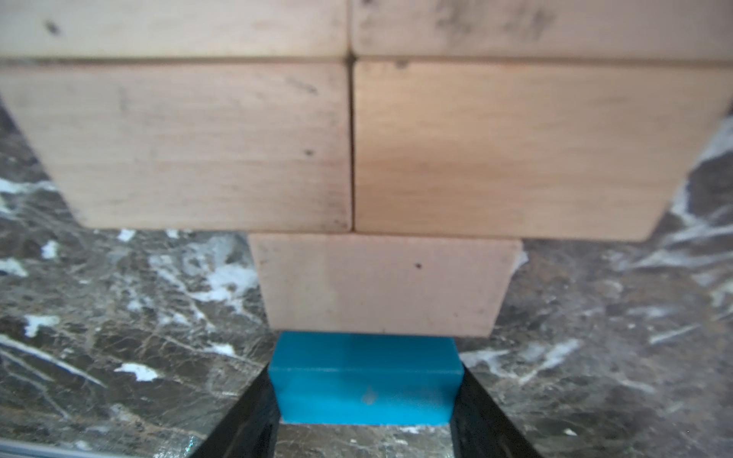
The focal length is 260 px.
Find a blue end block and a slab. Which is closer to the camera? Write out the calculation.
Blue end block: at (344, 379), depth ≈ 7.8 cm
Slab: at (164, 145), depth ≈ 4.7 cm
Compare the depths: 4.7 < 7.8
Closer: slab
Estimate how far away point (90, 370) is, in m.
0.110
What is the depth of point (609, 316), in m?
0.084
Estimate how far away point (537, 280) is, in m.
0.078
